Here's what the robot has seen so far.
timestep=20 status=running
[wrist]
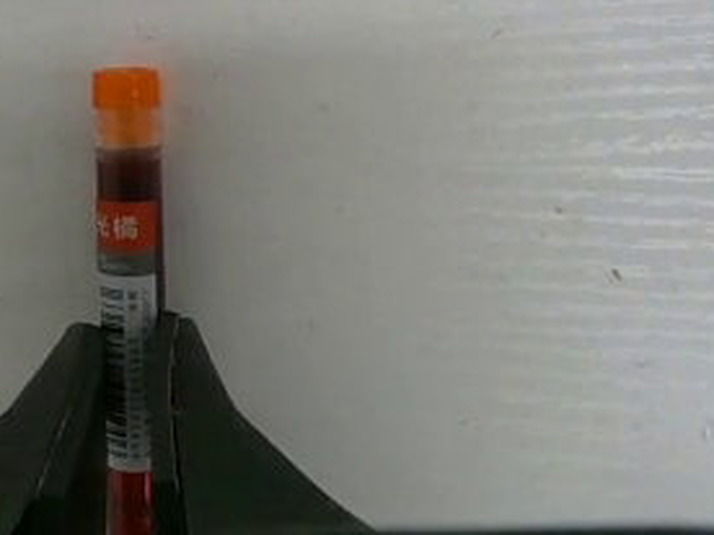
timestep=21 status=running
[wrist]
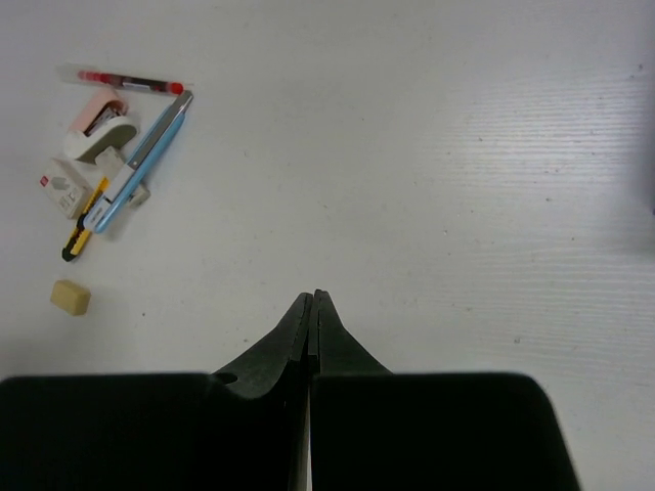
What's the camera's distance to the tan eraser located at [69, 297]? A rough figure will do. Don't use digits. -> thirty-six centimetres
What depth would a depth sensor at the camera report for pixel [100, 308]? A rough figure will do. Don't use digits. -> thirty-seven centimetres
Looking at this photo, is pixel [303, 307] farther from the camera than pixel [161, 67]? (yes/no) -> no
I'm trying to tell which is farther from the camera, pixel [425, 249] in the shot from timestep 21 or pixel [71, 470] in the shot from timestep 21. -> pixel [425, 249] in the shot from timestep 21
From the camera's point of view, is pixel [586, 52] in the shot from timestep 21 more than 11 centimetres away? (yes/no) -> yes
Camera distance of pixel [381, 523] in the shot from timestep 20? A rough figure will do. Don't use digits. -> sixteen centimetres
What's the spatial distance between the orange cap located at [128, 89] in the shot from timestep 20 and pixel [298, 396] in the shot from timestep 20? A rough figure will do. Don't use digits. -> five centimetres
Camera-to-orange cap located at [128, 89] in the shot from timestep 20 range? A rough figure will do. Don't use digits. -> thirteen centimetres
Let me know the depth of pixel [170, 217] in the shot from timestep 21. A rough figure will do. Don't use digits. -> thirty-four centimetres
